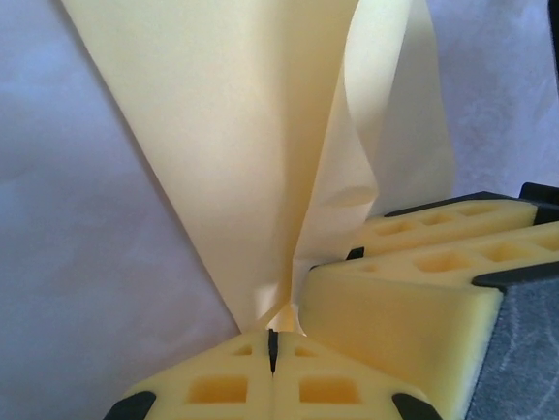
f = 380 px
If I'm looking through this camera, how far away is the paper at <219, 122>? 80 millimeters
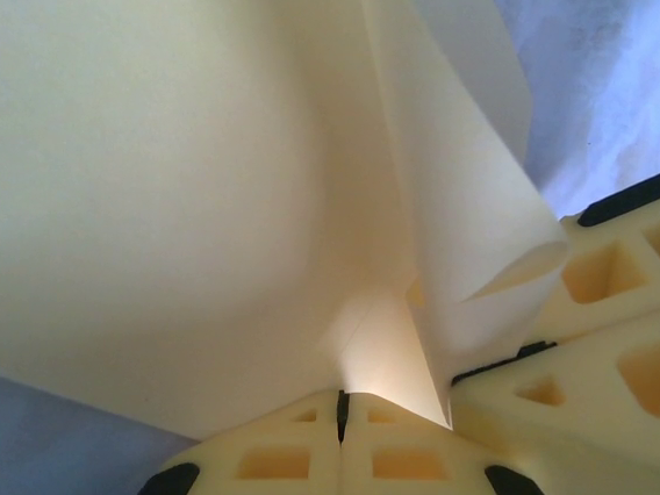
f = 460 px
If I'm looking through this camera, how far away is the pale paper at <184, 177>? 62 millimeters
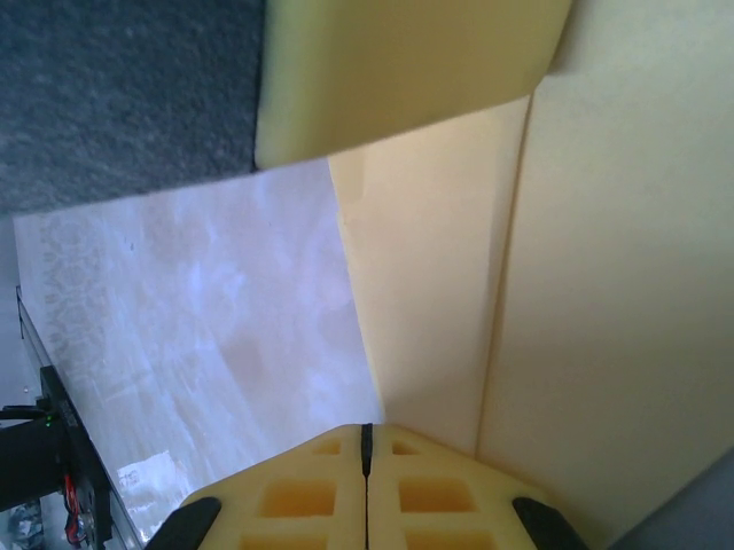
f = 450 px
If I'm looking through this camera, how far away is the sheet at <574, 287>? 63 millimeters
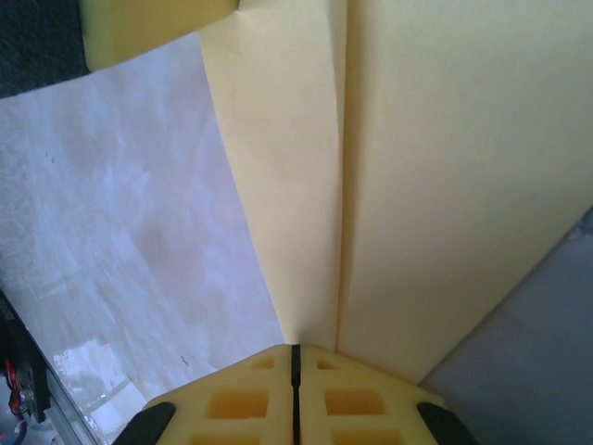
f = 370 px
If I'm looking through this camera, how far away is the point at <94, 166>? 162 millimeters
